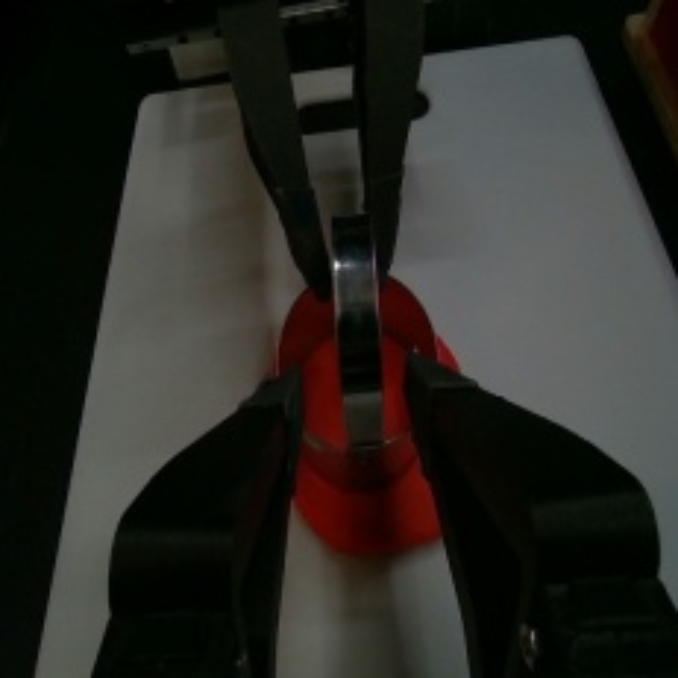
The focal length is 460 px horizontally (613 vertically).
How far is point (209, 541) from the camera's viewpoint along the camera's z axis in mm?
71

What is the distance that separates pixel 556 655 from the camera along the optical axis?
0.07 m

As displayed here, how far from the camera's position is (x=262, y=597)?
105 millimetres

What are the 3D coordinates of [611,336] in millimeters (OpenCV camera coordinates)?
(129, -1, 218)

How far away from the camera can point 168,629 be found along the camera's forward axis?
0.07 m

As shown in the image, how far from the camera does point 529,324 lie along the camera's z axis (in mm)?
223

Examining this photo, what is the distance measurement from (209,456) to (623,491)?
0.07 meters

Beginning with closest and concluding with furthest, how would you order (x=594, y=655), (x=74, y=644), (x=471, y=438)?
1. (x=594, y=655)
2. (x=471, y=438)
3. (x=74, y=644)

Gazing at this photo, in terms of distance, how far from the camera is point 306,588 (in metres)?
0.18

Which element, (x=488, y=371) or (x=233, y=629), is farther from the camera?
(x=488, y=371)

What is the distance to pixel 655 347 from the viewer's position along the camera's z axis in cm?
21.4

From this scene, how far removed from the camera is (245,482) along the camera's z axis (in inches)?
3.24

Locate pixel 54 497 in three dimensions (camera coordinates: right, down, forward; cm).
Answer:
(-13.0, 5.4, 20.8)

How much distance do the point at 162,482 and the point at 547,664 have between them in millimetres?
66

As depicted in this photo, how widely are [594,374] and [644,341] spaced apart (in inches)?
1.14

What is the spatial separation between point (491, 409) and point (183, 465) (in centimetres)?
6.5

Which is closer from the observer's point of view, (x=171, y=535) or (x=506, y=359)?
(x=171, y=535)

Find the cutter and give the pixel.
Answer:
(356,274)
